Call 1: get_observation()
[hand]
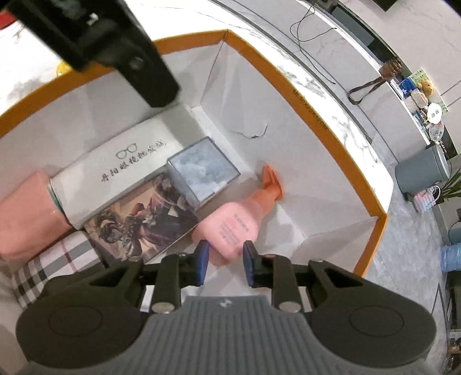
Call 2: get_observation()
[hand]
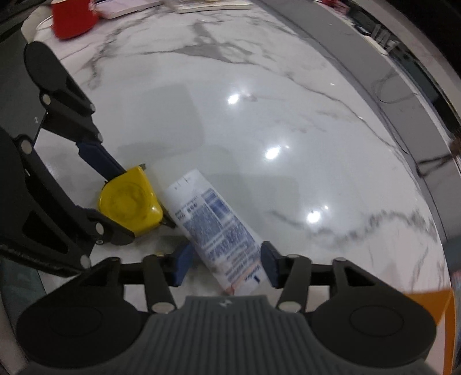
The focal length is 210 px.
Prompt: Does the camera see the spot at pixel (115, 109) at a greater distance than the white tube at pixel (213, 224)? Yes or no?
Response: yes

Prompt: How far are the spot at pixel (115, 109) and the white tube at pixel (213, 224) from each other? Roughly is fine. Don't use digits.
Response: eighteen centimetres

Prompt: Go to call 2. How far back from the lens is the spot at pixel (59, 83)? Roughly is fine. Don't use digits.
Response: ten centimetres

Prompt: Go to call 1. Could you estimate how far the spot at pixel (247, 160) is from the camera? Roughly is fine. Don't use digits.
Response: twenty-seven centimetres

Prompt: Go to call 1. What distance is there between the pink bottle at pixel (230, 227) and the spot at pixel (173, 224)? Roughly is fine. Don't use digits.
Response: five centimetres

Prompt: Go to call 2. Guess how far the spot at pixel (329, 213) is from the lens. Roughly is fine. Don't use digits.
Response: twenty-three centimetres

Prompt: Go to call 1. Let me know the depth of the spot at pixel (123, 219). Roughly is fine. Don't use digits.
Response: eighteen centimetres

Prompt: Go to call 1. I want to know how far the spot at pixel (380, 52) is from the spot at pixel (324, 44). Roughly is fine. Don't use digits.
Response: fifty-one centimetres

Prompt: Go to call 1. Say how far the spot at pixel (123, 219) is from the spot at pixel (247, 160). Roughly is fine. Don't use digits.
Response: sixteen centimetres

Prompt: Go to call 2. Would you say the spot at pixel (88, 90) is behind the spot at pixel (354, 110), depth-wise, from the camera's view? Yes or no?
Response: no

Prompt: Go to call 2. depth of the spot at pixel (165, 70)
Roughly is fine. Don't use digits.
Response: twenty-five centimetres

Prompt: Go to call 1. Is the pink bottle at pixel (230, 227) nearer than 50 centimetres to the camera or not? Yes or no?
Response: yes

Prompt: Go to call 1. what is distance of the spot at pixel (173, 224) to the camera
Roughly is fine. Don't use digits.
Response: twenty centimetres

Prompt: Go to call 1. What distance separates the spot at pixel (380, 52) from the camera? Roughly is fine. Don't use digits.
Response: one hundred eight centimetres

